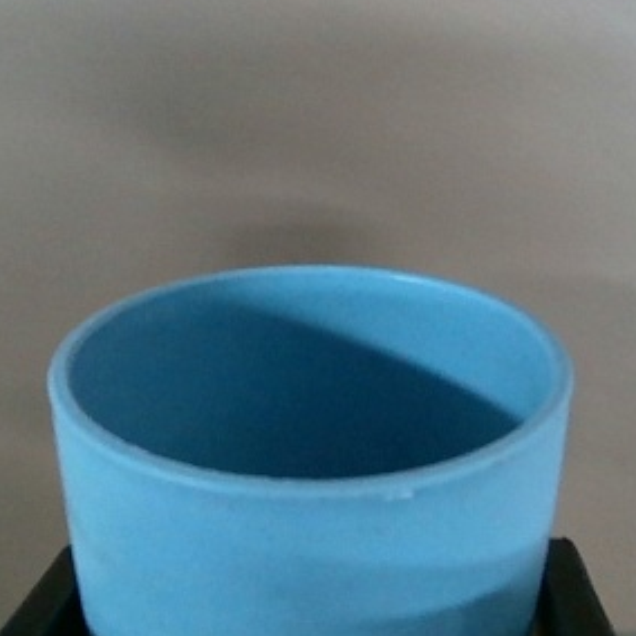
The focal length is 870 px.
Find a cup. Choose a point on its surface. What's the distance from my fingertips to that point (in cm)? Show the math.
Where the fingertips would meet: pixel (320, 570), depth ≈ 16.4 cm
Cup: pixel (310, 453), depth ≈ 17.7 cm
Ahead = object depth - fingertip depth = 17.7 - 16.4 = 1.3 cm
Right of the fingertips ≈ -0.3 cm
Down from the fingertips ≈ -1.9 cm
Total distance = sqrt(ahead^2 + right^2 + down^2) = sqrt(1.3^2 + (-0.3)^2 + (-1.9)^2) = 2.3 cm
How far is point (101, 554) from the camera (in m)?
0.12
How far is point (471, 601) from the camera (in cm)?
11.7
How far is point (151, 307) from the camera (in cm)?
15.3
